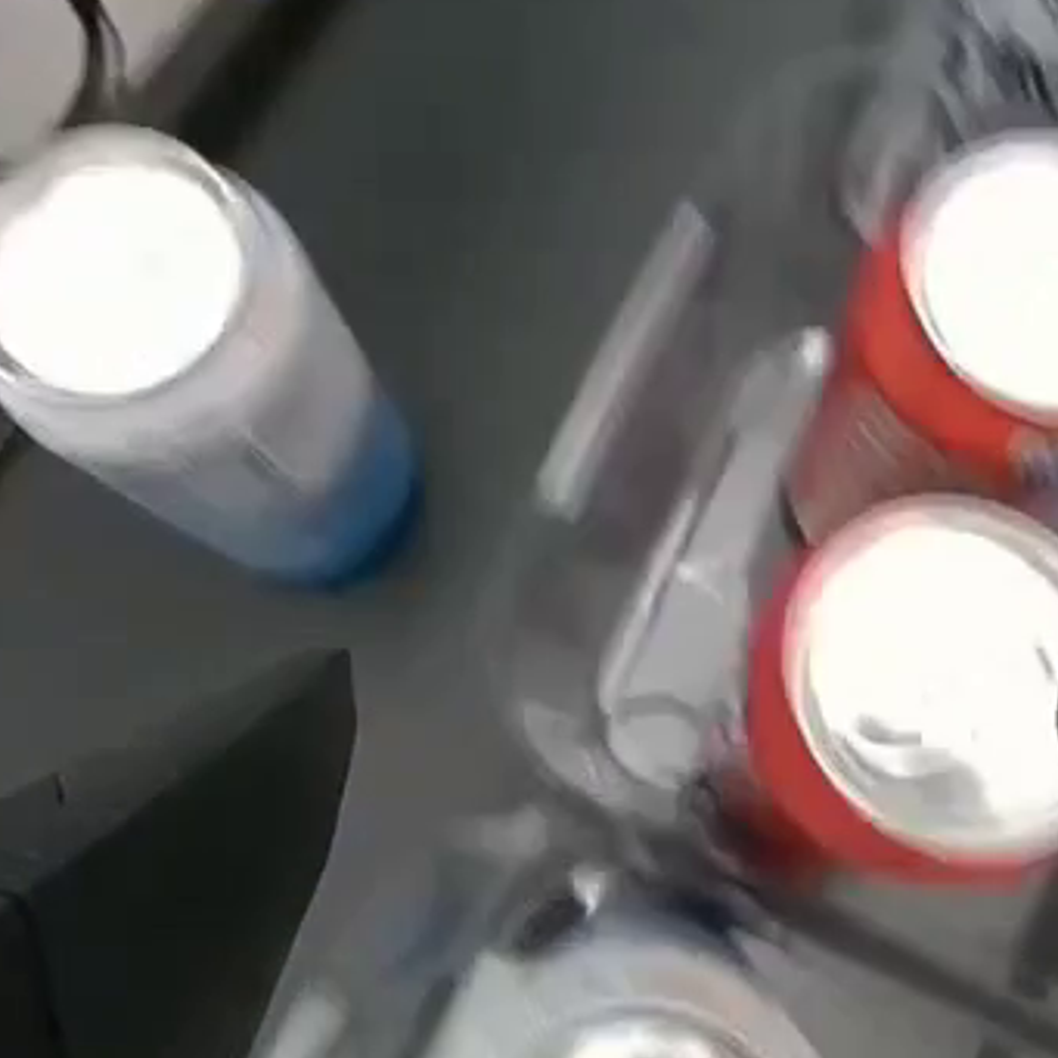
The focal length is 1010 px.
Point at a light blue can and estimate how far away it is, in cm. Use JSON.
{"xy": [144, 314], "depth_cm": 17.8}
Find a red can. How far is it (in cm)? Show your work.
Location: (1028, 345)
Opposite edges: (955, 157), (1024, 494)
Size in pixels = sqrt((1024 - 955)^2 + (494 - 157)^2) = 344 px
Actual size: about 6.2 cm
Distance = focal length * actual size / size in pixels = 1010 * 6.2 / 344 = 18.2 cm
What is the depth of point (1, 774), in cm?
27.9
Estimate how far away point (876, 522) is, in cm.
16.1
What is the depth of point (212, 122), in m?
0.335
